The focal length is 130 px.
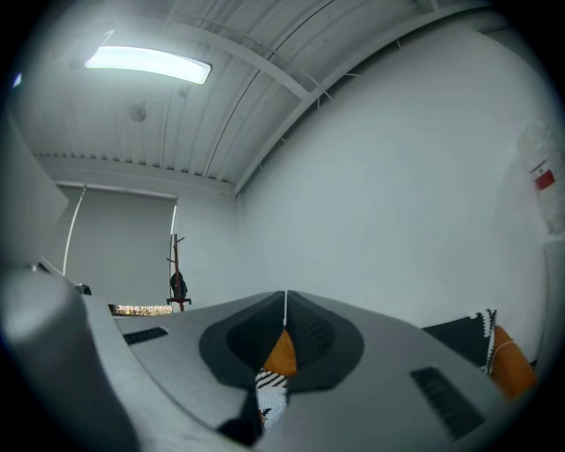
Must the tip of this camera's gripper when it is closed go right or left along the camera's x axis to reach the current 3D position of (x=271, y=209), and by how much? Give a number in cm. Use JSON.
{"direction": "left", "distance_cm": 14.9}

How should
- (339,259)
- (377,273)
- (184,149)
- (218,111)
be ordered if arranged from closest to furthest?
(377,273), (339,259), (218,111), (184,149)

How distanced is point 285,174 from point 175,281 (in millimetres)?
1671

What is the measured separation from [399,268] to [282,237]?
1059mm

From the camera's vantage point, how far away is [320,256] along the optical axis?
1.053 metres

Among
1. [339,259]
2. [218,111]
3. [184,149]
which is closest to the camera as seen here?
[339,259]

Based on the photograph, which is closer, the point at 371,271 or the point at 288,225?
the point at 371,271

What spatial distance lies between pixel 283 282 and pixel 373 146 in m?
1.445

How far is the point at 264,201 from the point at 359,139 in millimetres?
1311

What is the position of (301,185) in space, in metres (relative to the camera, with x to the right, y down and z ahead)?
(0.176, -0.393, 1.318)

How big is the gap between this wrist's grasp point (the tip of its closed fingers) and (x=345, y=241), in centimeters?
92.6

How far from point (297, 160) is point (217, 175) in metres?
1.522

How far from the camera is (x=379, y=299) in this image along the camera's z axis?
2.172ft

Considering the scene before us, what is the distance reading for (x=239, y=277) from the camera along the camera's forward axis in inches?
74.68

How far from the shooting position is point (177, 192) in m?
1.780

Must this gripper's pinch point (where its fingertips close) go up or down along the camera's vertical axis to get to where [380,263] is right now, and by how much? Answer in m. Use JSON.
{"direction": "down", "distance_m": 0.189}

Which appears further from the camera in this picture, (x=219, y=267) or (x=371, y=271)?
(x=219, y=267)

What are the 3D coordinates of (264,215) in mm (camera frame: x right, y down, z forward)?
(-258, -116, 1740)

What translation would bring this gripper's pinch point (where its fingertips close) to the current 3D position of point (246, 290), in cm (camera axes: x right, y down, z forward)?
(-54.9, 92.3, 173.8)

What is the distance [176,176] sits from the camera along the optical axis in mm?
1772

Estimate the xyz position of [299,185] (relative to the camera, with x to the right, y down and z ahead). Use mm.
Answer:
(160, -398, 1335)

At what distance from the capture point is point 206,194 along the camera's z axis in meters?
2.085

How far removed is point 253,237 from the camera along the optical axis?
1871mm

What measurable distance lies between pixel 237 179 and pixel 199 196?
28.80 inches

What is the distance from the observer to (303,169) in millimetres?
1326

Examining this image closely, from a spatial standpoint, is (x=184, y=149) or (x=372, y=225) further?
(x=184, y=149)

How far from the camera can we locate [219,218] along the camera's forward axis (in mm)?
2084
